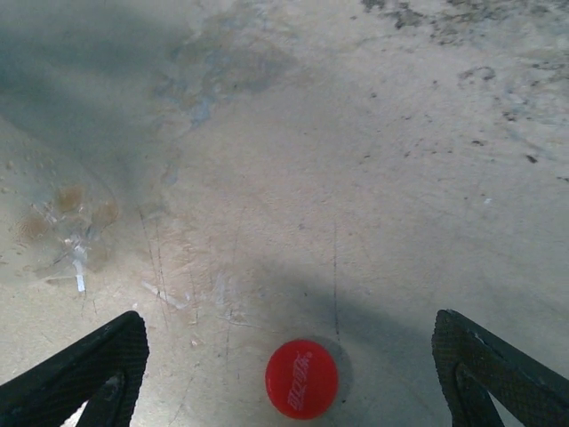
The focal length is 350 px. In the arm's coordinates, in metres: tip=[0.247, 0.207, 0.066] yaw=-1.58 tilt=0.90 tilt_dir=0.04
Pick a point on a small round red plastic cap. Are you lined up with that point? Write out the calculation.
Small round red plastic cap: pixel (300, 374)
Going straight down, the gripper lands at: (299, 341)
Offset right in the picture ≈ 0.001 m
Offset up in the picture ≈ -0.013 m
Picture right, in the arm's axes = (cos(yaw), sin(yaw)) = (cos(-1.58), sin(-1.58)) = (-0.009, -1.000)
Picture up, in the arm's axes = (-sin(yaw), cos(yaw)) = (1.000, -0.009)
Move = offset right * picture right + offset up * picture up = 0.001 * (-0.009, -1.000) + (-0.013) * (1.000, -0.009) = (-0.013, -0.001) m
New position = tip + move = (0.247, 0.207) + (-0.013, -0.001) = (0.234, 0.206) m
Distance to move = sqrt((-0.013)^2 + (-0.001)^2) = 0.013 m
Lined up (within 0.02 m)? 0.013 < 0.02, so yes
